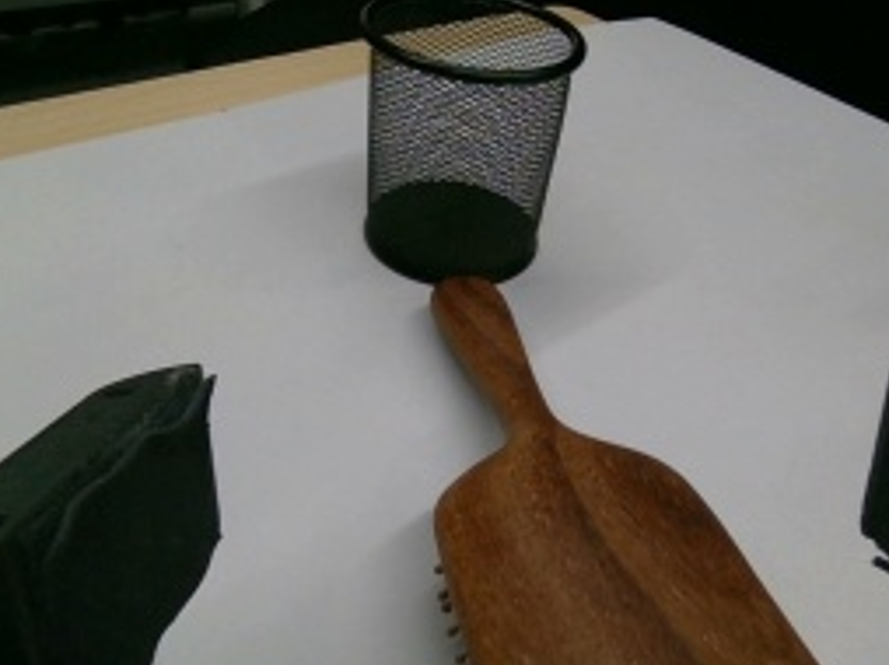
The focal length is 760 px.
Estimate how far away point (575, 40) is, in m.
0.306
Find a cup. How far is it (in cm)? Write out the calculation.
Position in the image: (470, 131)
Edge pixels: (369, 134), (558, 134)
Apparent size = 558 - 369 = 189 px
Actual size ≈ 7.7 cm
Distance = focal length × actual size / apparent size = 760 × 7.7 / 189 = 31.0 cm
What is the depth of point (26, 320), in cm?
29.1
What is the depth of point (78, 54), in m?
1.755
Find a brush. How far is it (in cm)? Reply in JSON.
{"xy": [628, 628], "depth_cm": 18.2}
